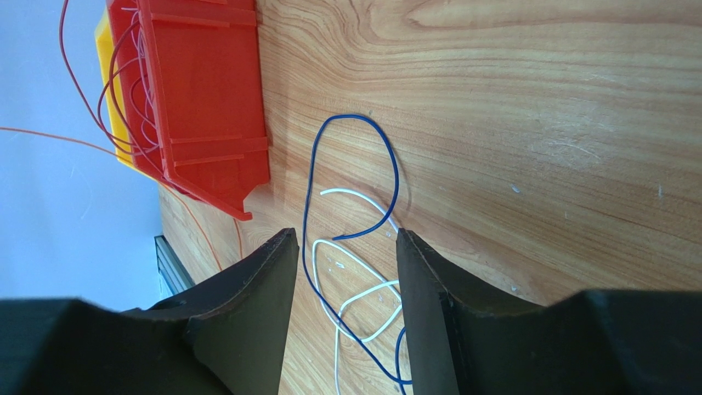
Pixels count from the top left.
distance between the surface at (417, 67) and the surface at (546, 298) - 10.8 centimeters
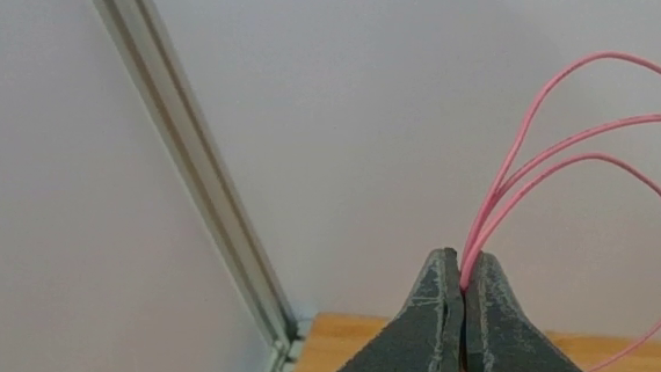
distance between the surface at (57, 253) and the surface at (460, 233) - 34.5 centimeters
